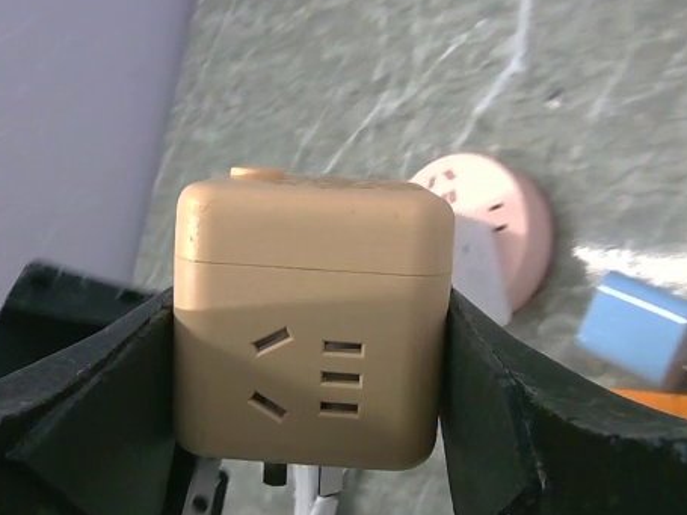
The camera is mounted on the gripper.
Report the depth value at the blue plug near (645, 326). Measure in m. Tell me briefly.
The camera is 0.271 metres from the blue plug near (645, 326).
Report the depth value at the spot at pixel (535, 364). Measure in m. Tell me briefly.
The camera is 0.095 metres from the spot at pixel (535, 364).
Report the depth value at the spot at pixel (529, 11). Measure in m. Tell me briefly.
The camera is 0.369 metres from the spot at pixel (529, 11).
Report the depth value at the spot at pixel (86, 73). Measure in m. Tell me briefly.
The camera is 0.690 metres from the spot at pixel (86, 73).
Report the depth value at the spot at pixel (527, 307). Measure in m. Tell me briefly.
The camera is 0.342 metres from the spot at pixel (527, 307).
